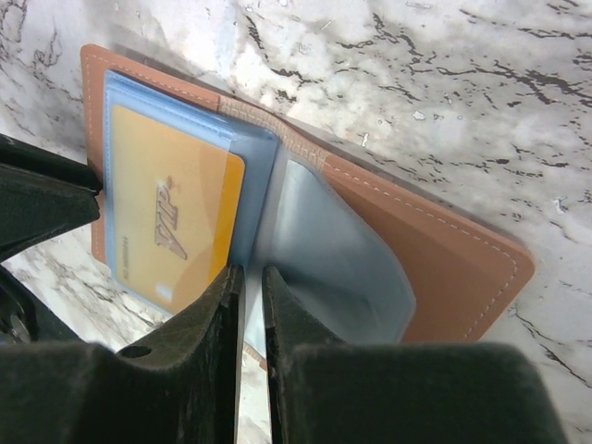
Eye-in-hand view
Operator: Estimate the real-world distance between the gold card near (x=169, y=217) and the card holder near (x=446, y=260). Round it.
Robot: Roughly 4 inches
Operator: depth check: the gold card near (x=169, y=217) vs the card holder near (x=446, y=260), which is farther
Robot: The gold card
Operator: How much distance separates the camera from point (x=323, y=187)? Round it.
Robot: Roughly 5 inches
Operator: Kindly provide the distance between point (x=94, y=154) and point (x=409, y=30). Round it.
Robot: Roughly 5 inches
